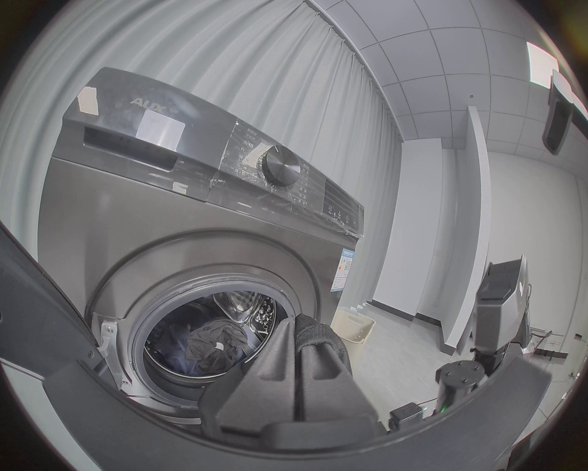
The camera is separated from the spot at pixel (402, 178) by 2.25 m.
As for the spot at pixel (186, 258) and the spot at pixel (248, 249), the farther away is the spot at pixel (248, 249).
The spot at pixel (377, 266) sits 2.09 m from the camera.
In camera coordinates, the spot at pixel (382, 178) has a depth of 1.76 m.
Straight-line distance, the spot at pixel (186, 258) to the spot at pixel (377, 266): 2.37 m.
